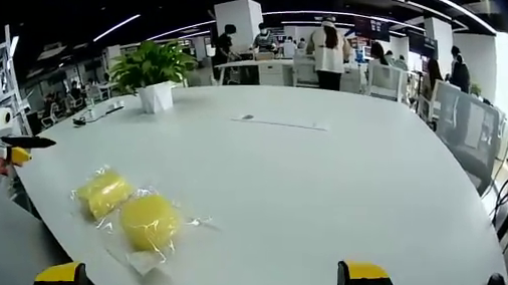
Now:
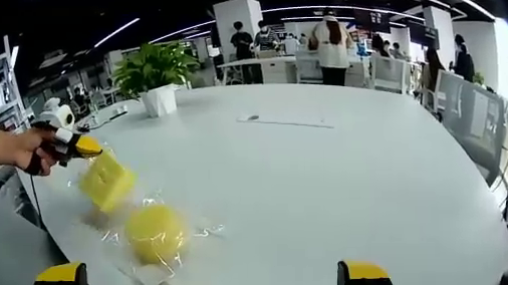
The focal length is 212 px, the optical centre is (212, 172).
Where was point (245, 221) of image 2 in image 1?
[236, 213]
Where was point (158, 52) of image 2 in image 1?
[157, 49]
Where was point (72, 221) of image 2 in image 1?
[67, 209]
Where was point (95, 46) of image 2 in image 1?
[94, 40]
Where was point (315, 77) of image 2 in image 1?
[312, 81]
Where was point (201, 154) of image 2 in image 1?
[195, 149]
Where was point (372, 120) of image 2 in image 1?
[365, 125]
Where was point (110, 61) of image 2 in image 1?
[109, 56]
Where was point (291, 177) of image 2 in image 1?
[282, 174]
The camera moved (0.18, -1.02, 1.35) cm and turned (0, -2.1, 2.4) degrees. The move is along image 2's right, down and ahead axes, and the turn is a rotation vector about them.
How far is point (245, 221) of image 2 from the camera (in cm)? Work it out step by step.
Match in image 1: (236, 213)
Lens distortion: small
With the camera's turn undone = (236, 213) rotated by (0, 2.1, -2.4) degrees = (246, 212)
Parallax in y = 212 - 221 = -9 px, too small to triangulate
Depth by eye ~ 28.7 cm
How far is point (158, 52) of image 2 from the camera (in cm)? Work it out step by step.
Match in image 1: (157, 49)
Lens distortion: too large to triangulate
Depth by eye ~ 73.7 cm
